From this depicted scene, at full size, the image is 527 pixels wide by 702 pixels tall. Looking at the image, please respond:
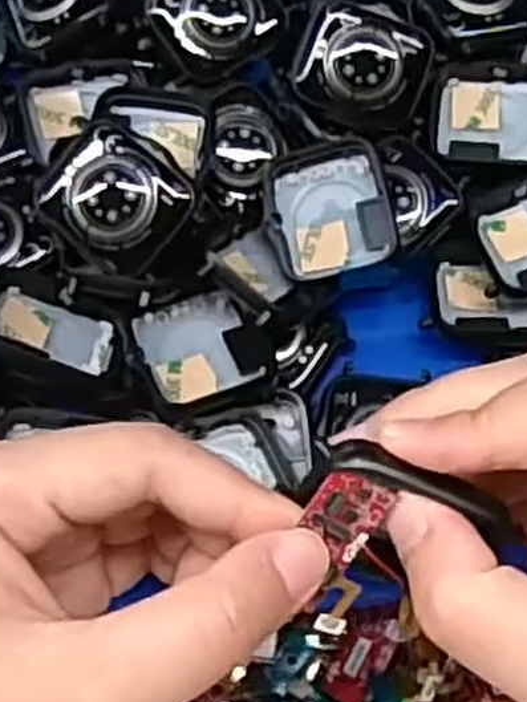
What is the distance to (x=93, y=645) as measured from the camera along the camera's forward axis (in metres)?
0.183

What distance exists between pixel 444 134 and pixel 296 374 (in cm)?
9.5

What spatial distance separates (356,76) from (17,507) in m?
0.179

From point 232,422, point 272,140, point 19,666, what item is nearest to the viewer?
point 19,666

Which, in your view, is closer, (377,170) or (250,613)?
(250,613)

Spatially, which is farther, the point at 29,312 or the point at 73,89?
the point at 73,89

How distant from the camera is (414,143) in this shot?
309 millimetres

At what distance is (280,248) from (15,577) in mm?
141

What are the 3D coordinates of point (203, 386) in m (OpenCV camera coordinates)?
(-0.017, 0.010, 0.282)

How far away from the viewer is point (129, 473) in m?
0.200

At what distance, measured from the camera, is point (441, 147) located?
12.53 inches

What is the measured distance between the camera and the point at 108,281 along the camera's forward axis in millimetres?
286

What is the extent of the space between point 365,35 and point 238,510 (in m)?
0.171

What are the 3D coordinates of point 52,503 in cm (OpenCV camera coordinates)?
(-4.0, 2.9, 19.5)

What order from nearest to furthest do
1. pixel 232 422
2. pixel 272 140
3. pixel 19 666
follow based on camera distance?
pixel 19 666
pixel 232 422
pixel 272 140

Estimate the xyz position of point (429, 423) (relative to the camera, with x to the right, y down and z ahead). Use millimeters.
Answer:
(33, 14, 200)

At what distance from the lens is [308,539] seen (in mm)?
204

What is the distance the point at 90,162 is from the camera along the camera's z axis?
282 mm

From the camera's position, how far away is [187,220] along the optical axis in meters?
0.279

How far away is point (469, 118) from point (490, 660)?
190 millimetres

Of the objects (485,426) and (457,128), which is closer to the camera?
(485,426)

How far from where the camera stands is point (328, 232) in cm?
30.4

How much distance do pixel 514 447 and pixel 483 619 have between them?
3.2 cm
